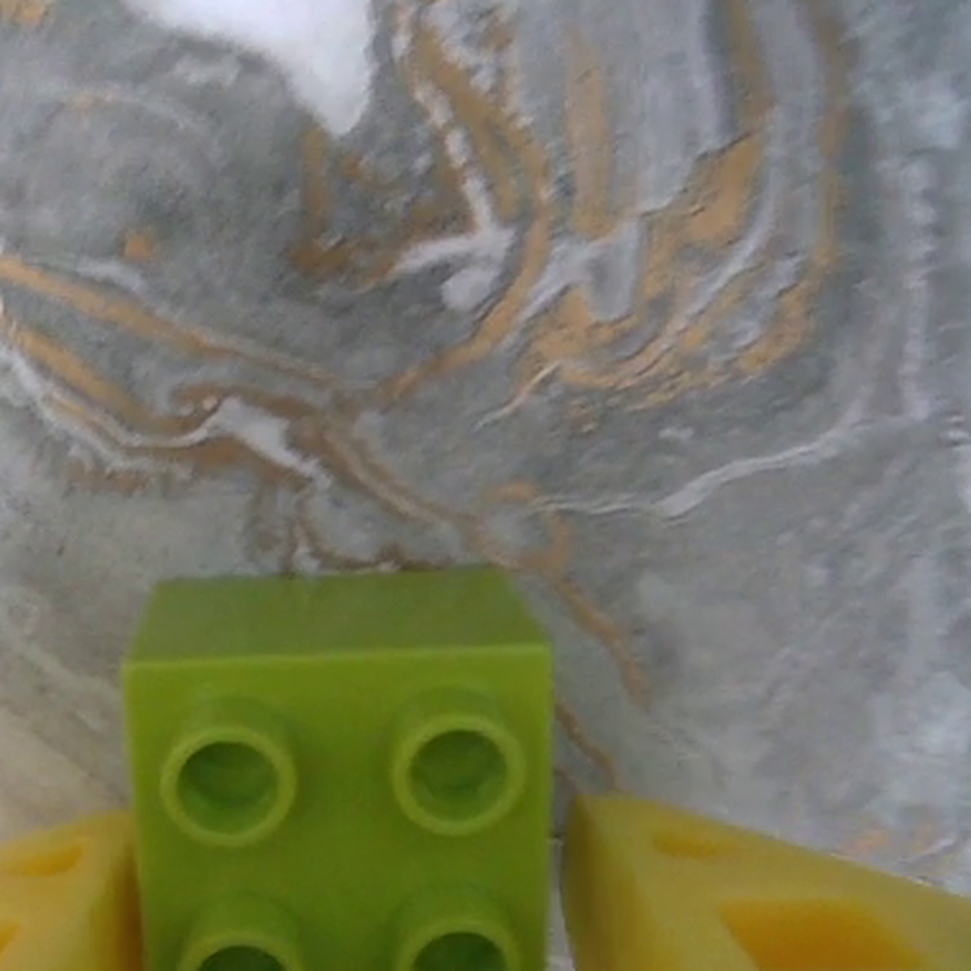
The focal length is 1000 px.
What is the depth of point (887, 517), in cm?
9.2
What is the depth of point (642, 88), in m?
0.083
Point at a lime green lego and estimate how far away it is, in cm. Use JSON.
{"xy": [338, 824], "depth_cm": 7.6}
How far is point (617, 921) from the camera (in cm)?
7.3
